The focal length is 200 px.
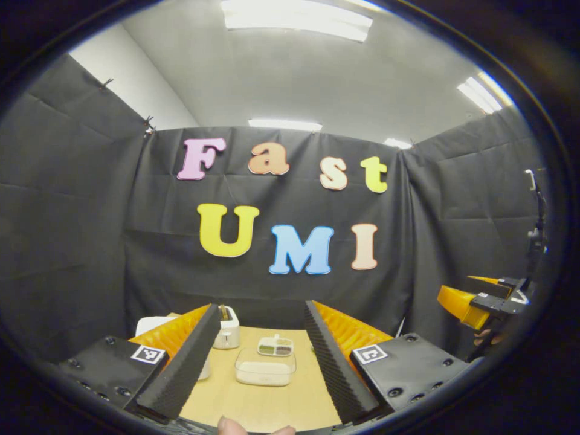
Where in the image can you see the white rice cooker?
(148, 325)

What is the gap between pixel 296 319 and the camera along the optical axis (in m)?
1.044

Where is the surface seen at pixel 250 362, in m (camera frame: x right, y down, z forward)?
(-0.138, 0.705, 0.590)

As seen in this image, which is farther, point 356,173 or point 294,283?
point 356,173

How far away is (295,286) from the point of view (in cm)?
108.2

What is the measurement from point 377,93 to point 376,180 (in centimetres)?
187.7

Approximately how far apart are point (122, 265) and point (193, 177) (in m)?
0.833

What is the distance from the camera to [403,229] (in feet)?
3.689

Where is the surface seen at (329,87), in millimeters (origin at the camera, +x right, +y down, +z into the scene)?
(613, -1964, 2014)

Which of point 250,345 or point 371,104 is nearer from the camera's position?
point 250,345

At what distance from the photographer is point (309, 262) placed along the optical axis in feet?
3.666

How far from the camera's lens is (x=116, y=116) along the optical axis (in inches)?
27.79

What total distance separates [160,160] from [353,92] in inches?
99.56

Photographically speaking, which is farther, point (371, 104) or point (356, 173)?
point (371, 104)

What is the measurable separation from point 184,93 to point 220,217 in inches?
103.39

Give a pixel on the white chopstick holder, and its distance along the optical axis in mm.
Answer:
(228, 335), 662 mm

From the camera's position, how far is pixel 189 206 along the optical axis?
106.5 centimetres

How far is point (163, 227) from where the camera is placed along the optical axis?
3.302 ft

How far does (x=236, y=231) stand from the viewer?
1087 mm
